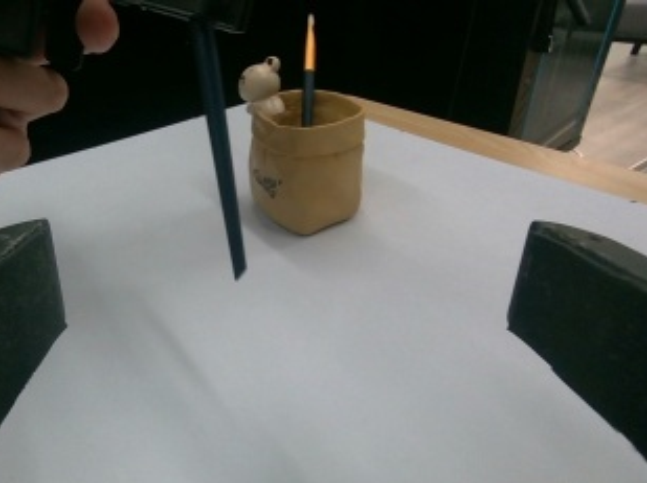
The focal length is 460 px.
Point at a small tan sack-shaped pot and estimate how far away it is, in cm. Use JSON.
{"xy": [306, 159], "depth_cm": 27.7}
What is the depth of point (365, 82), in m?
1.429
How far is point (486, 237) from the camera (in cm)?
29.2
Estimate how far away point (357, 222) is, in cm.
31.9
